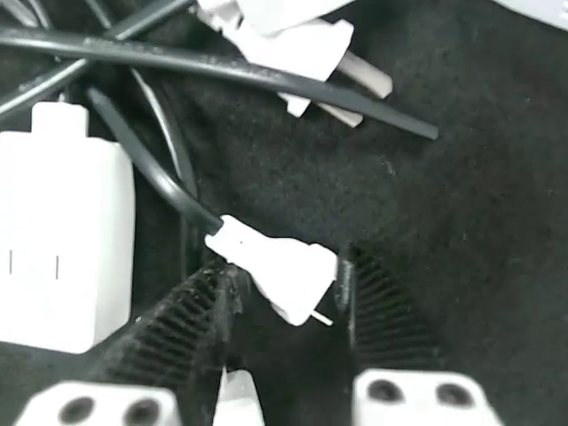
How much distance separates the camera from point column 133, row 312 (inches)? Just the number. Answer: 4.7
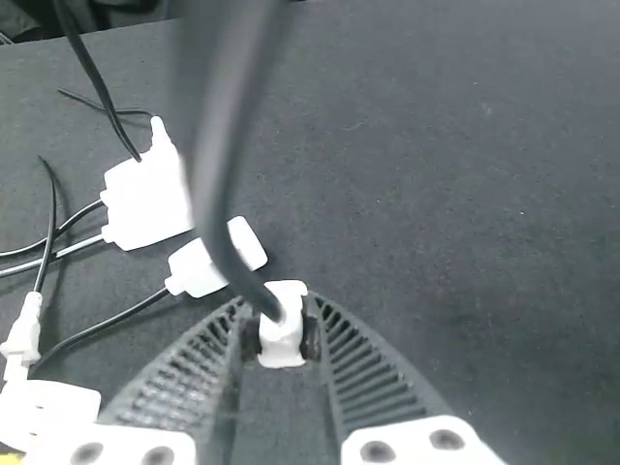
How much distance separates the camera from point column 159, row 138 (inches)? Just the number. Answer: 10.7
